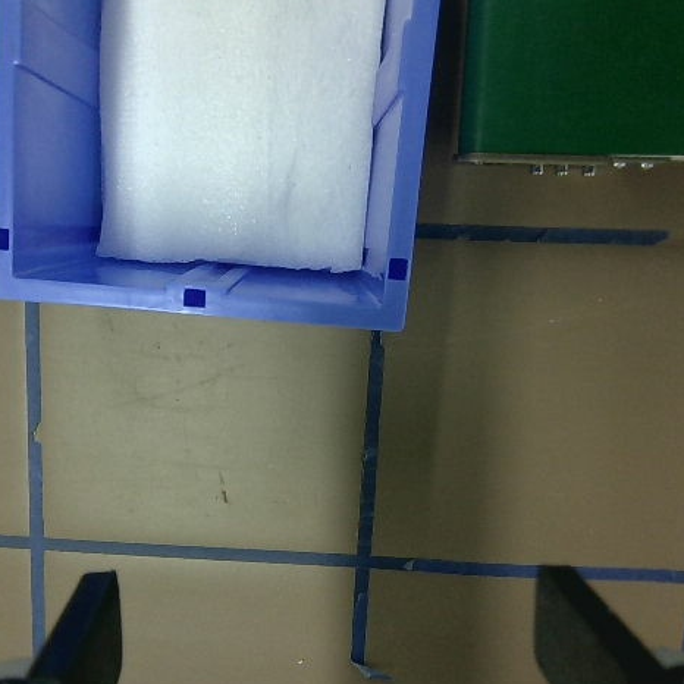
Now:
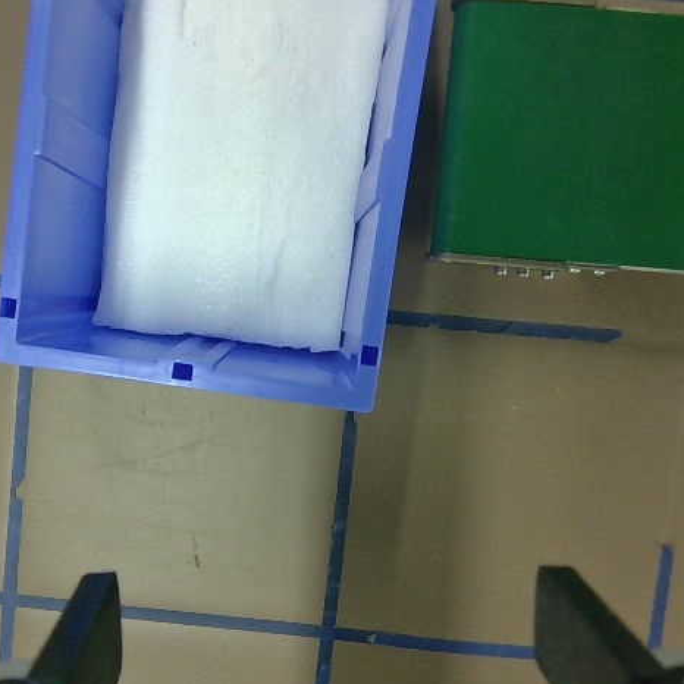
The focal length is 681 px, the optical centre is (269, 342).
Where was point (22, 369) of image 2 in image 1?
[28, 307]
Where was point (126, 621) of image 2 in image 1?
[157, 559]
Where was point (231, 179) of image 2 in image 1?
[234, 87]
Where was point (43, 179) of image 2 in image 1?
[26, 93]
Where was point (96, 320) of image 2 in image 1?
[99, 251]
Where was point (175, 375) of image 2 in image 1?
[187, 302]
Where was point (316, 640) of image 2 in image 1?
[351, 570]
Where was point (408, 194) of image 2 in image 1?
[431, 92]
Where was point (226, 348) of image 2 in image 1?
[241, 273]
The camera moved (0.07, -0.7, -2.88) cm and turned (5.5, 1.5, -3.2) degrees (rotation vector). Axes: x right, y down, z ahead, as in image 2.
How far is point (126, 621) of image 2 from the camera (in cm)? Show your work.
Same point in image 1: (157, 559)
Lens distortion: small
Without the rotation = (157, 559) rotated by (-5.5, -1.5, 3.2) degrees = (120, 627)
Shift in x = 120 - 126 = -6 px, too small to triangulate
Estimated depth: about 50.9 cm
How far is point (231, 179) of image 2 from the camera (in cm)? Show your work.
Same point in image 1: (234, 87)
Lens distortion: small
Without the rotation = (234, 87) rotated by (-5.5, -1.5, 3.2) degrees = (230, 157)
Shift in y = 157 - 179 = -22 px
Pixels from centre = 157 - 342 = -185 px
Depth = (focal length * move down - pixels from centre * move ahead) / shift = (681 * (-0.7) - (-185) * (-2.88)) / (-22) = (-476.7 - 532.8) / (-22) = -1009.5 / (-22) = 45.9 cm
